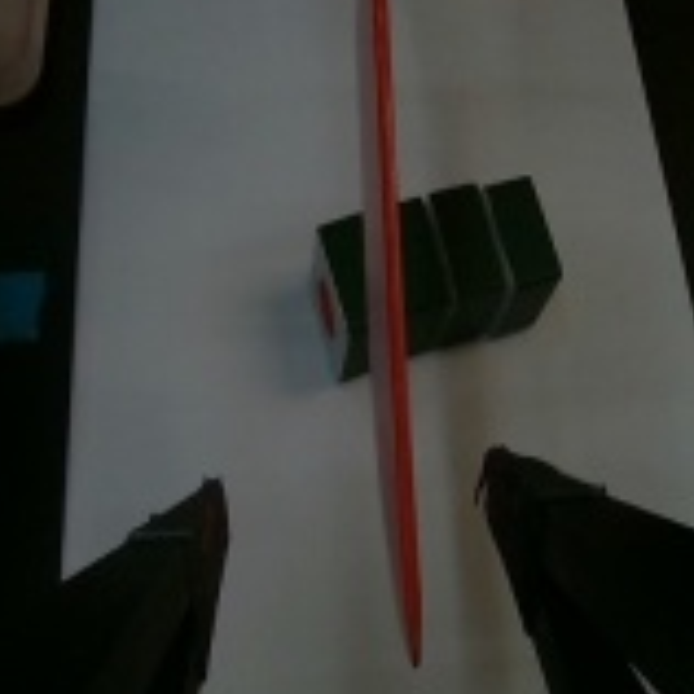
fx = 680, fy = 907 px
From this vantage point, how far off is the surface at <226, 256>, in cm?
~30.8cm
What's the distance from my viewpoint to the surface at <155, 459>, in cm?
~27.4cm
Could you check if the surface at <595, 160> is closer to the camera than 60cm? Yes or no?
yes
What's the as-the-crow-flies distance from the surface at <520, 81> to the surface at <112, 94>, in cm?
~20.5cm
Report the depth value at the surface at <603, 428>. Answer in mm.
~292mm
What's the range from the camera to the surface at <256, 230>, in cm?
~31.3cm
